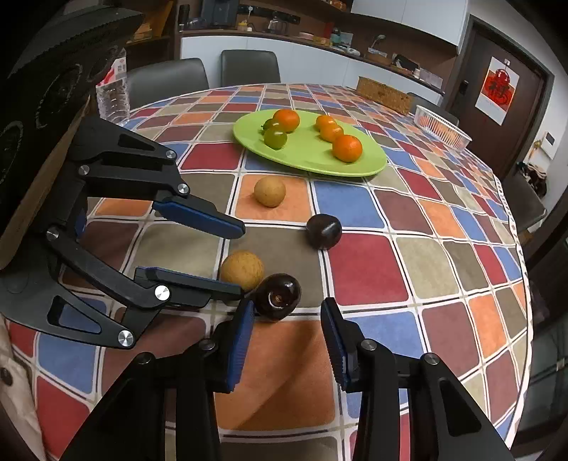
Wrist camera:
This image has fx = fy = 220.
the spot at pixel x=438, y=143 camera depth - 21.5 in
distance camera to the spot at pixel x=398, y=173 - 11.5 in
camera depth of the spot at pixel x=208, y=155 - 9.4 in
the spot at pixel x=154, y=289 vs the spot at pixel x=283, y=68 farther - the spot at pixel x=283, y=68
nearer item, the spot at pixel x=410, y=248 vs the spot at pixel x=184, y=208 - the spot at pixel x=184, y=208
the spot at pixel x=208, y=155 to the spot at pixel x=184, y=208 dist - 6.3 in
